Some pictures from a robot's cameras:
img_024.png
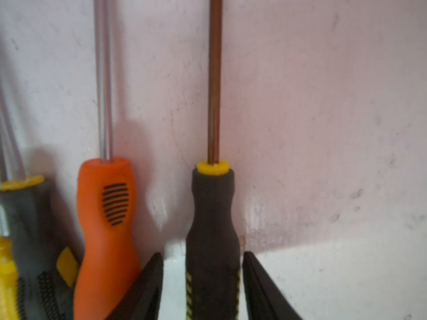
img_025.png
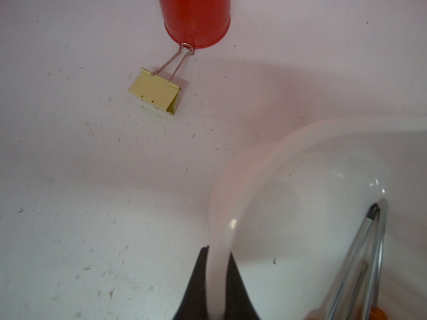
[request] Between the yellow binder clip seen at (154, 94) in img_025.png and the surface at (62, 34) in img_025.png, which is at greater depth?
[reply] the surface at (62, 34) in img_025.png
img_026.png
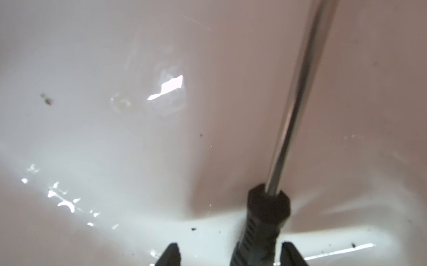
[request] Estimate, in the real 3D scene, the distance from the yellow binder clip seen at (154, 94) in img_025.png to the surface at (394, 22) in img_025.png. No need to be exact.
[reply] 0.34 m
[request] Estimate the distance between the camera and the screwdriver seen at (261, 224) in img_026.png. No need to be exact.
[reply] 0.09 m
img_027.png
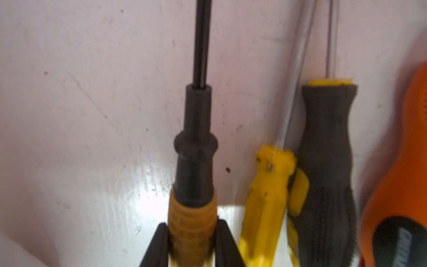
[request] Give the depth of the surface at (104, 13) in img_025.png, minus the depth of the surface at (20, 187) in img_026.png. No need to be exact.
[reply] 0.16 m
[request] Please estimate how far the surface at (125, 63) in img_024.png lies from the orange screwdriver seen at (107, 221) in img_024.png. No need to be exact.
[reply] 0.06 m
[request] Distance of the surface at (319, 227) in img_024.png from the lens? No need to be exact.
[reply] 0.10 m
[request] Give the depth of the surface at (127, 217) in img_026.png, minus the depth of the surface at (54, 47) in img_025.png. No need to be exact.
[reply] -0.13 m
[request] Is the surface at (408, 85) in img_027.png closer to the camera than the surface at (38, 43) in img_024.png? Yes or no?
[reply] no
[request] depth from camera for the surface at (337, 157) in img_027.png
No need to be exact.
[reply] 0.09 m
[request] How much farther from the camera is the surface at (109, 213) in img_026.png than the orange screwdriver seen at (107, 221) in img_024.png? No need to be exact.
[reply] 0.04 m
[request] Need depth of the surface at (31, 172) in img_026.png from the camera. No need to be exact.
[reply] 0.09 m
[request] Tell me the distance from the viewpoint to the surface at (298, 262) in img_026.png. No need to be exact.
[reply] 0.08 m
